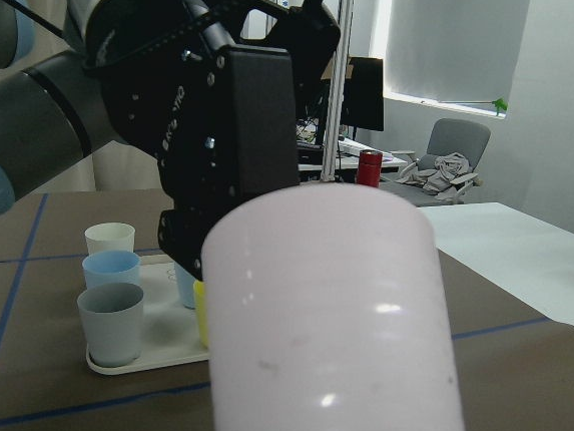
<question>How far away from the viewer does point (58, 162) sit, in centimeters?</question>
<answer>32.7cm</answer>
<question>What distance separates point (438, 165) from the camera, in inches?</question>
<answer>118.0in</answer>
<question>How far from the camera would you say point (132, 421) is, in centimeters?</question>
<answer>49.1cm</answer>
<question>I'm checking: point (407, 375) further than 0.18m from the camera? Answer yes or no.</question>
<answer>No</answer>
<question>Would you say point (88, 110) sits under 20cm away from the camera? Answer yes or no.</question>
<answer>No</answer>
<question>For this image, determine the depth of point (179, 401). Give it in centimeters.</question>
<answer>52.2cm</answer>
